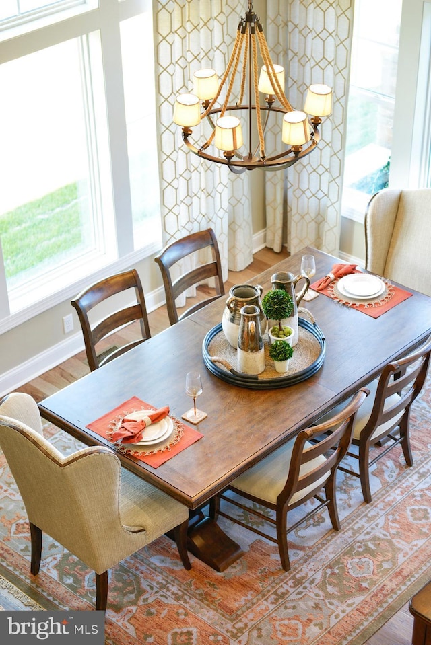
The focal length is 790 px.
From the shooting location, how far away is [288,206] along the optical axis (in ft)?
19.0

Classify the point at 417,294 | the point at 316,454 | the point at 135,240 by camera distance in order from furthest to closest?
the point at 135,240 → the point at 417,294 → the point at 316,454

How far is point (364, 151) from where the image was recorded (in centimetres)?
541

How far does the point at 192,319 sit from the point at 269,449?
1.01 meters

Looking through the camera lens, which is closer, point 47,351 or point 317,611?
point 317,611

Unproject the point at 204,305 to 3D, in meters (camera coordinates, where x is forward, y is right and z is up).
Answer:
(4.25, -0.06, 0.09)

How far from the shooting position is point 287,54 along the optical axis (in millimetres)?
5352

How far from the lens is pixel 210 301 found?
4.32 m

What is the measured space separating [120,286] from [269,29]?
7.80 ft

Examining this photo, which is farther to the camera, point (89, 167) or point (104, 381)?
point (89, 167)

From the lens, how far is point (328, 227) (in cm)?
559

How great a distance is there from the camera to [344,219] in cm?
563

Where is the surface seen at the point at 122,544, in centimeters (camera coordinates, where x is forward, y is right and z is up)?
(311, -37, -87)

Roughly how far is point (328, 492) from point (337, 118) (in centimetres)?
267

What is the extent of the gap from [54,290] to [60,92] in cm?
115

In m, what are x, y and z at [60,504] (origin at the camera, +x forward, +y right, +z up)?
(2.96, -0.58, -0.68)

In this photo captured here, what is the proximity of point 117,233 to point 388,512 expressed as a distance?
2360 millimetres

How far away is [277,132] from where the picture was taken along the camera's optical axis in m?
5.56

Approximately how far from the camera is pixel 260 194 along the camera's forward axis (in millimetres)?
5891

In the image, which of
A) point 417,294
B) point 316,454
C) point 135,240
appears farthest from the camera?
point 135,240

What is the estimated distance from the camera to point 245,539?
367 cm

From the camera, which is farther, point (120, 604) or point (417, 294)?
point (417, 294)

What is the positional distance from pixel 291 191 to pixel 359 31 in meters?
1.18
